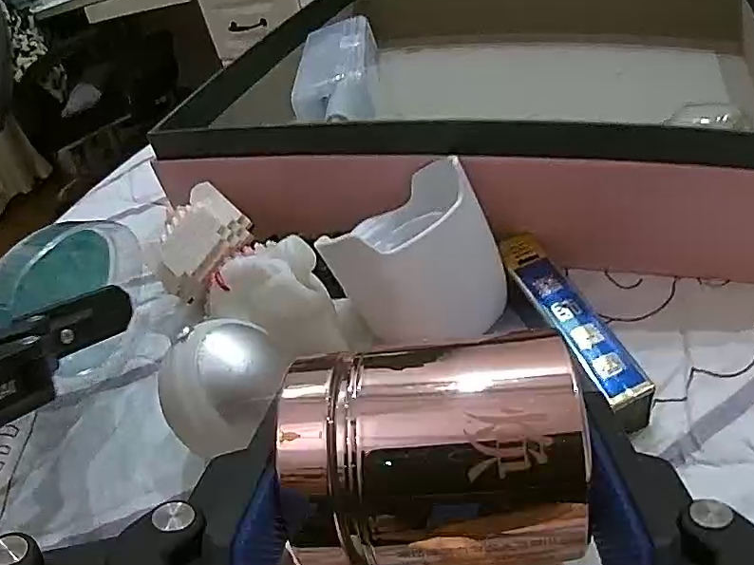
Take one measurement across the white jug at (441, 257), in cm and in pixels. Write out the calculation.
Real span ≈ 4.9 cm
Edge pixels: (357, 311), (488, 228)
Apparent span = √((488 - 357)² + (311 - 228)²) = 155 px
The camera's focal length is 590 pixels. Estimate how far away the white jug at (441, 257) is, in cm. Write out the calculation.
Depth = focal length · real span / apparent span = 590 · 4.9 / 155 = 18.7 cm
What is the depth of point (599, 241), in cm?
20.2
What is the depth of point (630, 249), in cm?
20.0
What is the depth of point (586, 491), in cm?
8.9
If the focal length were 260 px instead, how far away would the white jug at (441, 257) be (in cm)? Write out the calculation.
Depth = focal length · real span / apparent span = 260 · 4.9 / 155 = 8.2 cm
